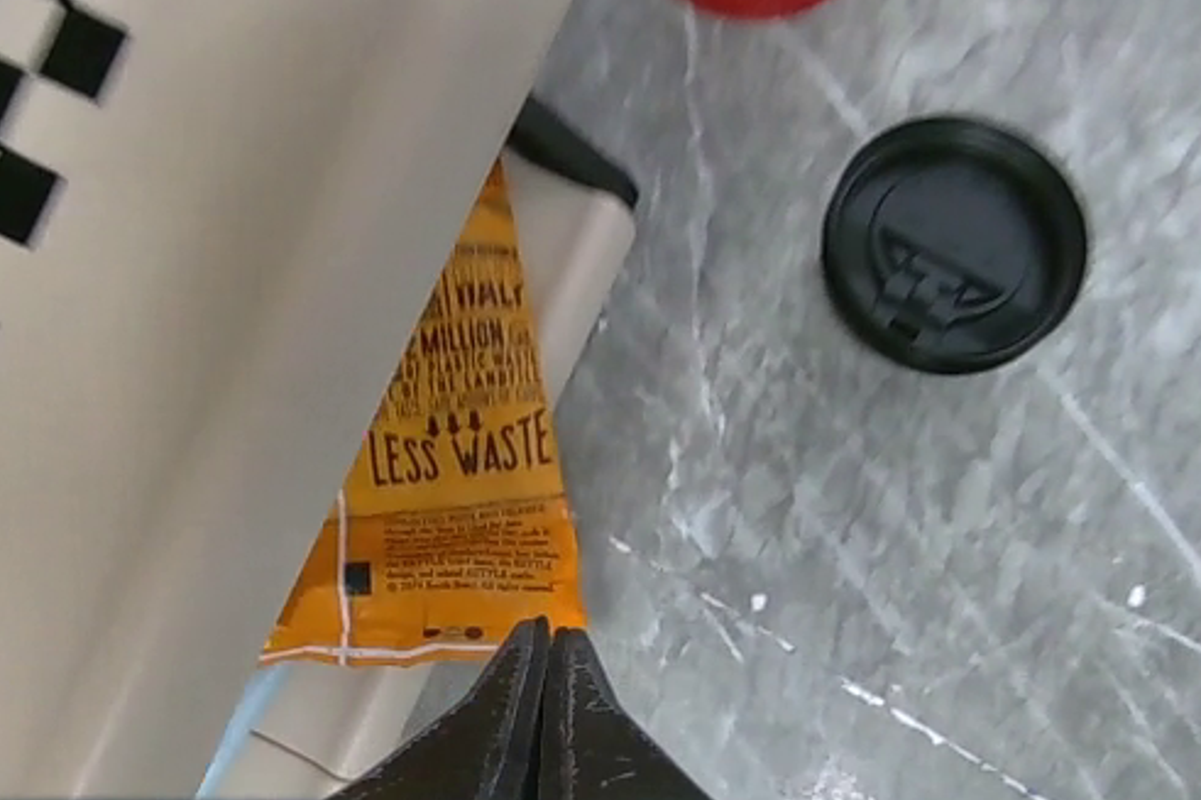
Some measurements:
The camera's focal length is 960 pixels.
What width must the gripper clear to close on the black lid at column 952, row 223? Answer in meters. Approximately 0.093 meters
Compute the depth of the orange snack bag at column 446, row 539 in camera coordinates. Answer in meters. Approximately 0.308 meters
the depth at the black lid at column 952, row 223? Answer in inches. Approximately 13.6 inches
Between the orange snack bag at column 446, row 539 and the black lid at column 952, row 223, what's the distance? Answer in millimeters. Approximately 215 millimeters
